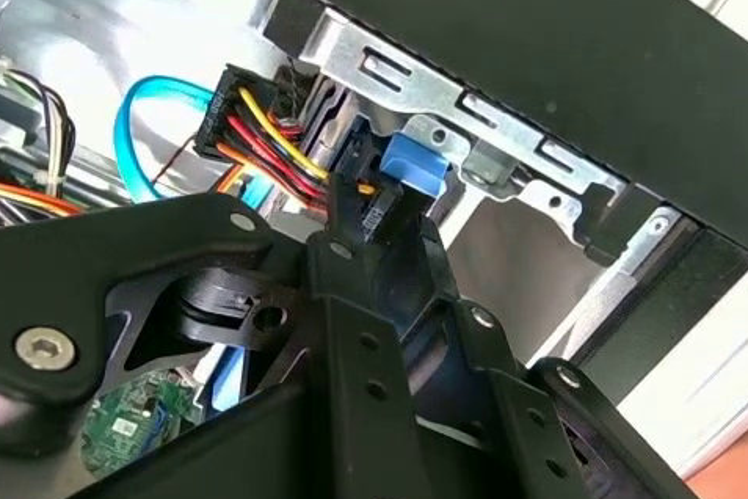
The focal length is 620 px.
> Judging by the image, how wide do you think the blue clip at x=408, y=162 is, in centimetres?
1.0 cm.
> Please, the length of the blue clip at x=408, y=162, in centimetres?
1.6 cm.
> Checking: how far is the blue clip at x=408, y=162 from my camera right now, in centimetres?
15.0 cm.
